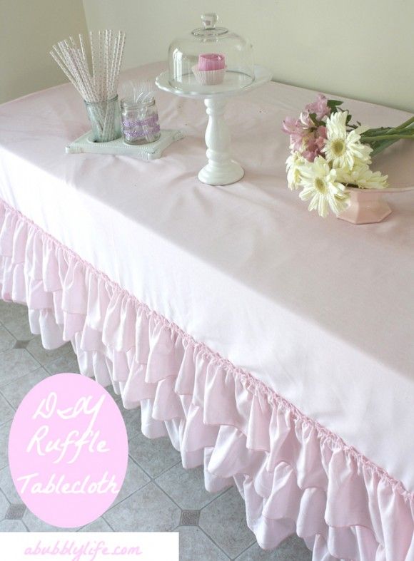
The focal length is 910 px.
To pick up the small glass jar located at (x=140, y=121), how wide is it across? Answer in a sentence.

The estimated width of the small glass jar located at (x=140, y=121) is 8 cm.

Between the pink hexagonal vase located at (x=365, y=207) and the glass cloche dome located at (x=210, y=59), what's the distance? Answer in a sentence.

From the pink hexagonal vase located at (x=365, y=207) to the glass cloche dome located at (x=210, y=59) it is 39 cm.

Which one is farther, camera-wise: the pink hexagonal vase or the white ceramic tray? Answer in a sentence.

Of the pink hexagonal vase and the white ceramic tray, the one farther from the camera is the white ceramic tray.

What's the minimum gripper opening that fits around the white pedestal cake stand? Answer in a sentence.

The physical width of the white pedestal cake stand comes out to 21 cm.

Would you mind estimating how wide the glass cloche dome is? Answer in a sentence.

The breadth of the glass cloche dome is about 16 cm.

